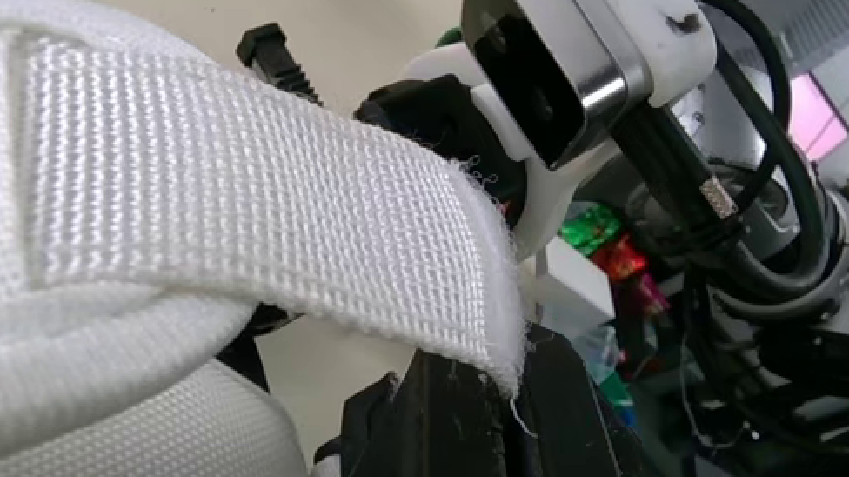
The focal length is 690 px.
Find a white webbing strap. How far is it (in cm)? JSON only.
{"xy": [173, 173], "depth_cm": 6.3}
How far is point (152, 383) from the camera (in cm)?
6.0
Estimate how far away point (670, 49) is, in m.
0.118
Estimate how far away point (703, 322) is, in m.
0.305
